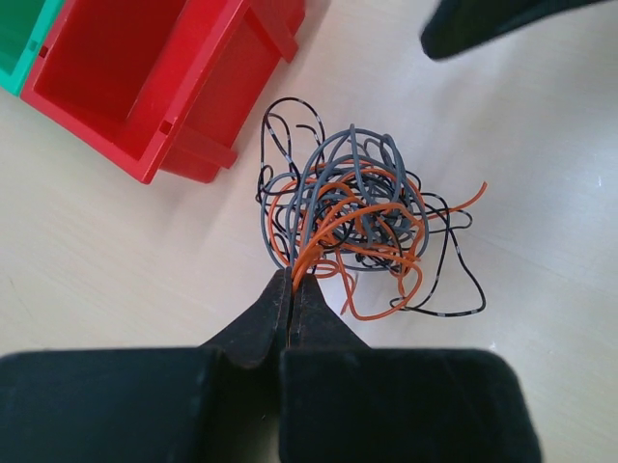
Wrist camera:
The distance between the lens and point (437, 47) is 10.6 centimeters.
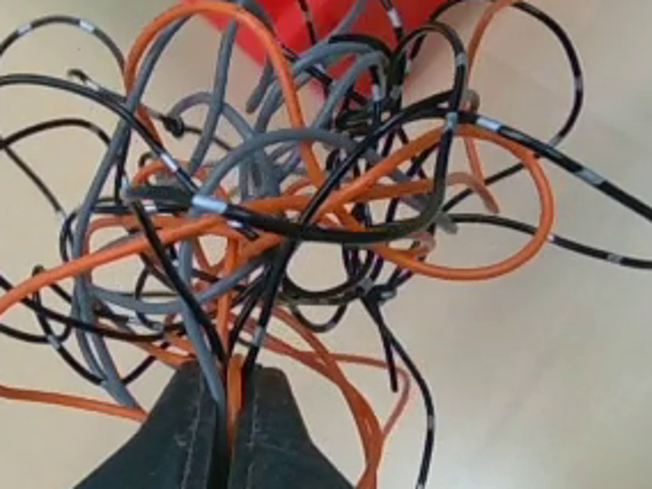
The distance between the lens and point (90, 8) is 41.0 centimeters.
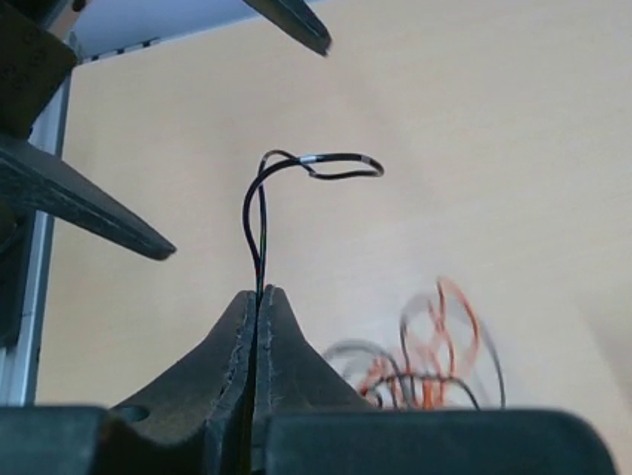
The distance between the lens and point (36, 241) is 44.1 centimeters.
